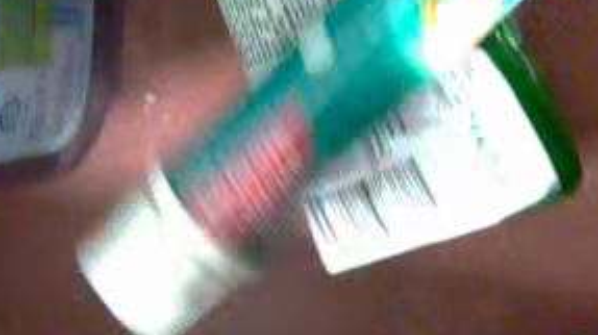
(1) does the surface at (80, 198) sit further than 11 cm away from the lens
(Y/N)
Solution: Y
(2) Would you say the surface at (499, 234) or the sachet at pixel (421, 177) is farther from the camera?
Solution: the surface at (499, 234)
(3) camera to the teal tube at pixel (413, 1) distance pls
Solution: 10.7 cm
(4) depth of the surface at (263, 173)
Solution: 11.4 cm
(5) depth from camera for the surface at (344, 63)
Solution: 11.0 cm
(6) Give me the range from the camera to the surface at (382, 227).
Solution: 13.3 cm
